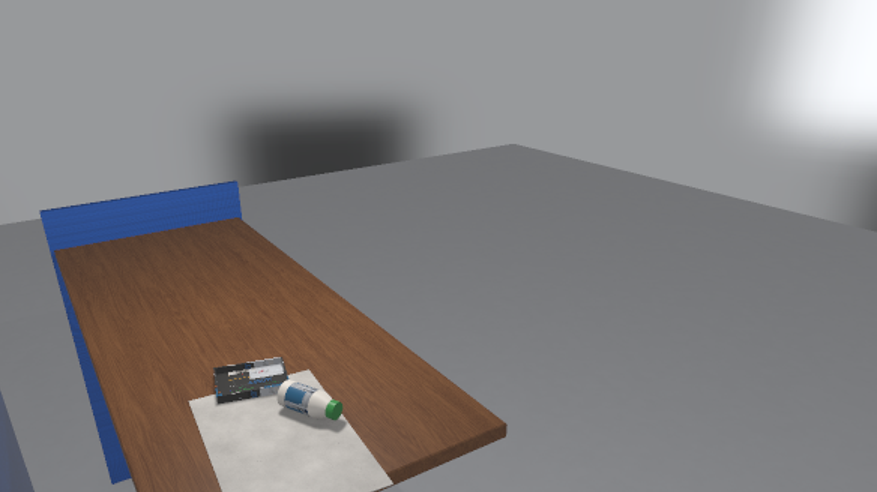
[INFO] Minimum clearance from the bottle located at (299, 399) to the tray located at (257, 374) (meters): 0.021
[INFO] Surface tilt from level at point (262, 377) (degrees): 0
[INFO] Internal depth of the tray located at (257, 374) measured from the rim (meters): 0.013
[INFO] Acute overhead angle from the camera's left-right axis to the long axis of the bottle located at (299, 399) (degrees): 26
